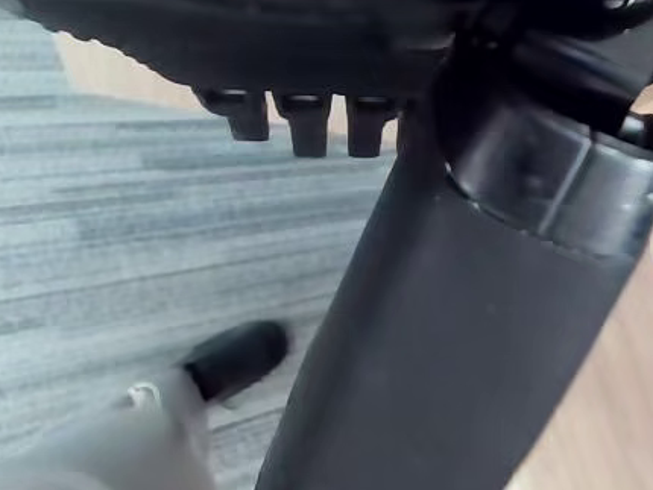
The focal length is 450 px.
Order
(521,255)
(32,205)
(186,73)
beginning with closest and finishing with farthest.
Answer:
(521,255), (186,73), (32,205)

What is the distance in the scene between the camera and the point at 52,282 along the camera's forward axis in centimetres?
53.6

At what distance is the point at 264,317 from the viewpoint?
583mm

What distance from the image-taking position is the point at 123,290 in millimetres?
552

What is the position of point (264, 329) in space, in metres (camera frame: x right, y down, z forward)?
(-0.075, 0.104, 0.569)

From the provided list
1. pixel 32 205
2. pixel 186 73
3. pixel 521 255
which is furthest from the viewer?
pixel 32 205

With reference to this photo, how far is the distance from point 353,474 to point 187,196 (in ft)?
1.859

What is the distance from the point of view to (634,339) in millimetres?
635

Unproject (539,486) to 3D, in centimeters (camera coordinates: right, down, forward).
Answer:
(27.0, 30.7, 55.9)

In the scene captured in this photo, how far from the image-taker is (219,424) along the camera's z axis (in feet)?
1.786

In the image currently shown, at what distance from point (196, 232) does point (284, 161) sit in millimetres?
154

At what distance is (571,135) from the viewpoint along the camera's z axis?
4.5 centimetres

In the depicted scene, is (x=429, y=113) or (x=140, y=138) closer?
(x=429, y=113)

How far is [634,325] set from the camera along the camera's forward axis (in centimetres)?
64.2

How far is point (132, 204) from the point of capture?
22.68 inches

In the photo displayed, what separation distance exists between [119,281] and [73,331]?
0.221 ft

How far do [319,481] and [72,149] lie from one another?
0.607 meters

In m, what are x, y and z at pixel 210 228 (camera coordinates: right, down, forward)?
(-0.147, -0.021, 0.592)

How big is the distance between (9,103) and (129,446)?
55.5 centimetres

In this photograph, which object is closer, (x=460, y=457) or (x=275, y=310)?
(x=460, y=457)

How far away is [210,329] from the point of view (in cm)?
56.4

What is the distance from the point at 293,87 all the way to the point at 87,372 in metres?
0.535

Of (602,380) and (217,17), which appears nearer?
(217,17)
